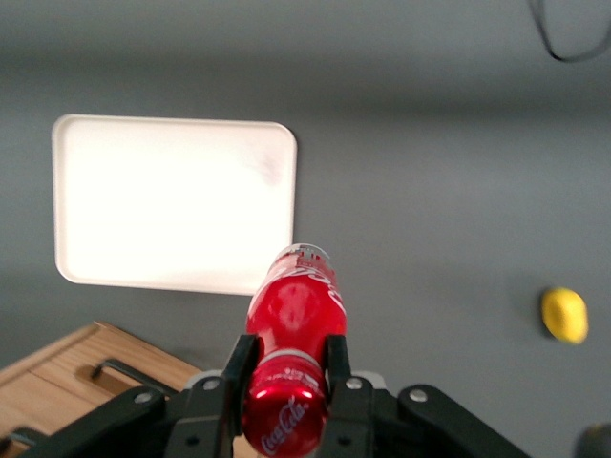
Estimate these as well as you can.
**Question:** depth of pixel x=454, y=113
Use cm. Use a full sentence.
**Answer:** Looking through the camera, pixel x=454, y=113 is about 55.5cm away.

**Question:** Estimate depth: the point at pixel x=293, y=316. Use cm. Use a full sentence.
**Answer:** Seen from the camera, the point at pixel x=293, y=316 lies at a depth of 15.6cm.

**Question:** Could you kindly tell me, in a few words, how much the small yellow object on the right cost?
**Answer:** Can't tell its price from the photo

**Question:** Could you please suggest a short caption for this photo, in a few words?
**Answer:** Gripper with red Coca-Cola container near white tray

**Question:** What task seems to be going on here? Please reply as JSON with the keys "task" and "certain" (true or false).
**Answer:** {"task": "handling a red Coca-Cola container with a gripper, perhaps to move it to the white tray", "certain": false}

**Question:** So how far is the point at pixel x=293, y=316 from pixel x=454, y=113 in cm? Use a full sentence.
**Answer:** A straight line from the point at pixel x=293, y=316 to pixel x=454, y=113 would be 50.7cm long.

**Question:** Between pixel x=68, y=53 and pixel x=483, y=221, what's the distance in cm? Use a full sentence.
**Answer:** As the crow flies, pixel x=68, y=53 to pixel x=483, y=221 is 69.7cm.

